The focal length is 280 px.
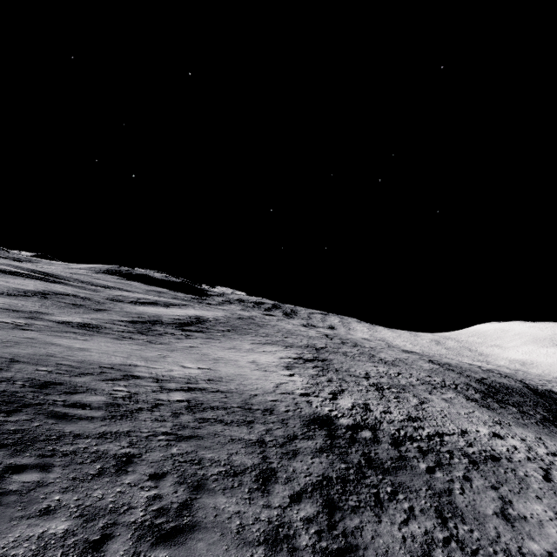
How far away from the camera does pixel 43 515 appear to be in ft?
18.4

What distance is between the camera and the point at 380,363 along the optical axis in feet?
133

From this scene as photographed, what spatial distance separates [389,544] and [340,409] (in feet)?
33.9

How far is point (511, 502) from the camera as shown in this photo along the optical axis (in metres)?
11.4

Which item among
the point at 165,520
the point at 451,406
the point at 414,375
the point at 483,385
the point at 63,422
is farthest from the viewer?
the point at 483,385

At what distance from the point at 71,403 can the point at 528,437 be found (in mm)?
29410

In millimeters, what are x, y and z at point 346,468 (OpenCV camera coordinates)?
(2718, 7564, 11078)

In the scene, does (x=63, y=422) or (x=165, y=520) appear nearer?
(x=165, y=520)

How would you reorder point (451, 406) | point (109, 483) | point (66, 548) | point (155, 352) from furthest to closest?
point (451, 406), point (155, 352), point (109, 483), point (66, 548)

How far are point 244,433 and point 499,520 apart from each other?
9777 mm

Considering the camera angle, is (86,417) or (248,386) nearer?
(86,417)

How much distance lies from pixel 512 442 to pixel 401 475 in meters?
13.2

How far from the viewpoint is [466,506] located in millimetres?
10406

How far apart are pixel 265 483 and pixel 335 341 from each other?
1886 inches

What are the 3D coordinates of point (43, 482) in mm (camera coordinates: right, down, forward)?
(-5402, 4683, 6391)

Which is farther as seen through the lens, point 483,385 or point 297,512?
point 483,385

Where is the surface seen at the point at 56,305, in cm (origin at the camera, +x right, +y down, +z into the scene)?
(-2403, 287, 3009)

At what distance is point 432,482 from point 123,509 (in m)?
11.7

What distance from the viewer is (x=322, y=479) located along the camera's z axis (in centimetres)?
985

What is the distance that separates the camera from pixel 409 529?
855cm

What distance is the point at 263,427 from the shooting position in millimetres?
12727

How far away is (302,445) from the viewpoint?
12031 mm

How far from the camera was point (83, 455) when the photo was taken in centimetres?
767
